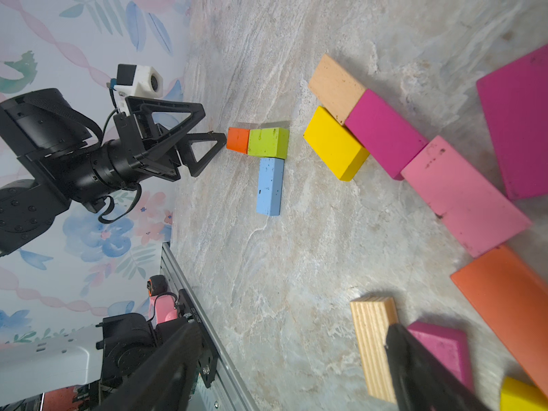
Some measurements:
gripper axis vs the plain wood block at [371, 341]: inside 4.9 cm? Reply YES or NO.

NO

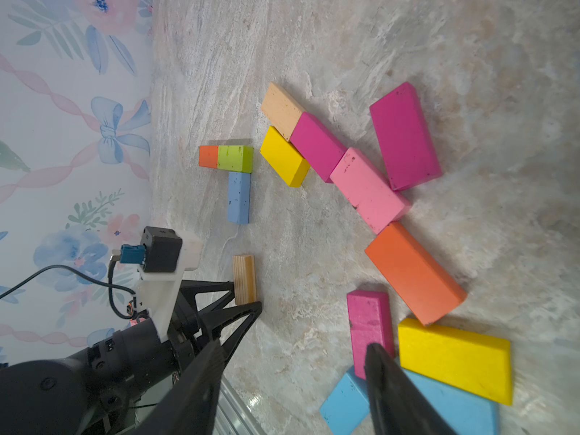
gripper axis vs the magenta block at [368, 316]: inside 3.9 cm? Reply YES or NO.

NO

